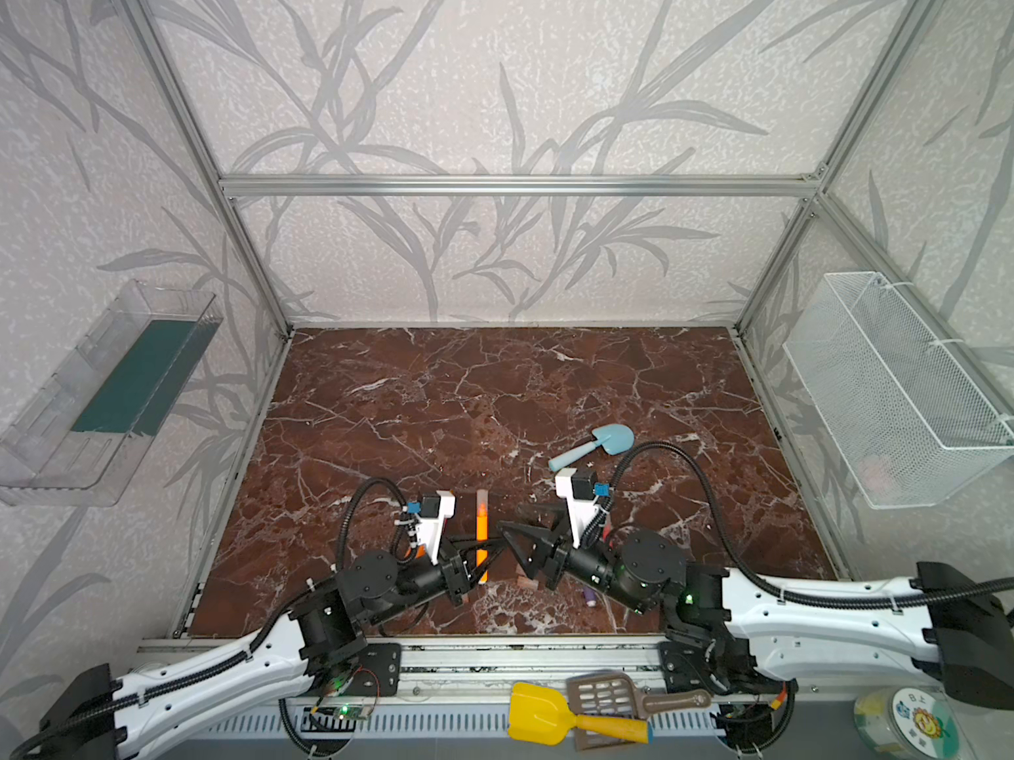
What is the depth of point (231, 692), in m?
0.529
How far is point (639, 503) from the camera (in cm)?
93.5
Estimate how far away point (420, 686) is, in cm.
74.2
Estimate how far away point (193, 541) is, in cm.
91.1
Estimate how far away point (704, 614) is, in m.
0.544
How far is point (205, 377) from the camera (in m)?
0.958
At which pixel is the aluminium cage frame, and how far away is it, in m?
(384, 648), 0.767 m
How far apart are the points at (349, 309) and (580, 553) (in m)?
0.894
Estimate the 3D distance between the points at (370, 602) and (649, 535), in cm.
33.5
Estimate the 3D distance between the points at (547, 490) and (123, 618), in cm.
72.2
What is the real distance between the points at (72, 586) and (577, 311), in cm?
108.8
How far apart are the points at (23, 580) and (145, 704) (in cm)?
26.5
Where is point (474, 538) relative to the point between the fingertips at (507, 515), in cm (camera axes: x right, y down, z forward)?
-4.6, 4.5, 3.4
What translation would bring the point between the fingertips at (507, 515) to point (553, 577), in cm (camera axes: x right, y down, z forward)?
5.4, 5.2, -7.8
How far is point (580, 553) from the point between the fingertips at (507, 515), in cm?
11.4
